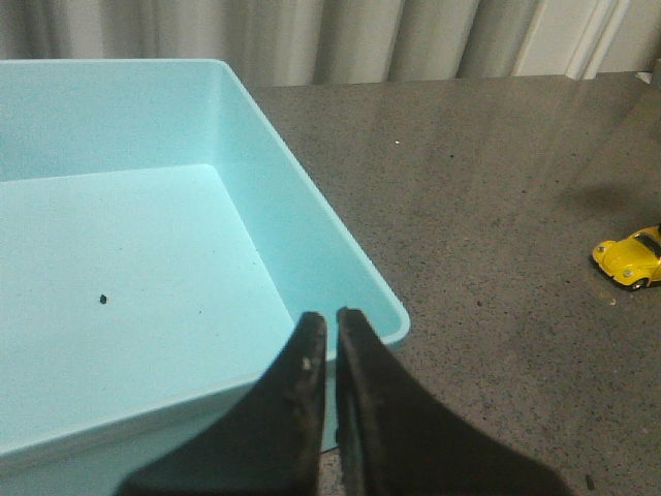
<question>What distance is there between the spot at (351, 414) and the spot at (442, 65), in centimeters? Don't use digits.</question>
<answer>seventy-eight centimetres</answer>
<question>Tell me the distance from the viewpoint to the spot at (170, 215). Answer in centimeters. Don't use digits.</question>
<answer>forty centimetres</answer>
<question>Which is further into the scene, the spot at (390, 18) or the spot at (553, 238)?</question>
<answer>the spot at (390, 18)</answer>
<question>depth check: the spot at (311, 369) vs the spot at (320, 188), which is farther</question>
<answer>the spot at (320, 188)</answer>
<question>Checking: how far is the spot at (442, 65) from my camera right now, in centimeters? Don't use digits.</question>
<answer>seventy-nine centimetres</answer>
